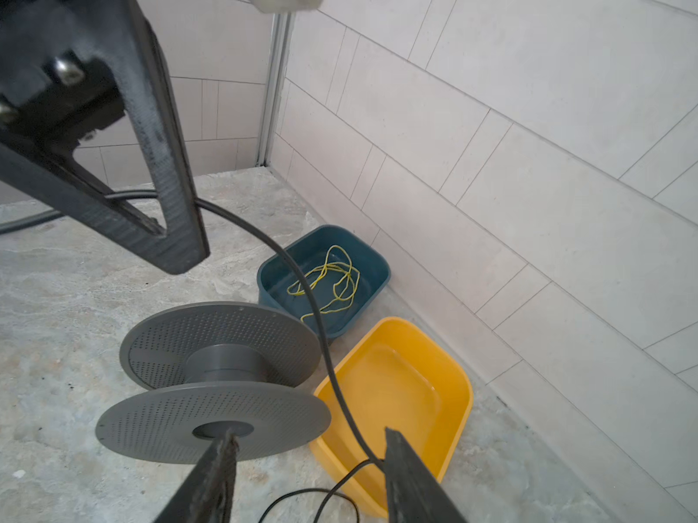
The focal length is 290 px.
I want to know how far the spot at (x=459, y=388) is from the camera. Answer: approximately 455 millimeters
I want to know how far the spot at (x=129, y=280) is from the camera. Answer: approximately 414 millimeters
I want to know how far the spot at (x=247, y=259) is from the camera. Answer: approximately 534 millimeters
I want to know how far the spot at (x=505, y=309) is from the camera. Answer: approximately 526 millimeters
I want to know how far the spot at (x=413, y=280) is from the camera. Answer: approximately 625 millimeters
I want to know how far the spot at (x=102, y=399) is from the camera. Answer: approximately 301 millimeters
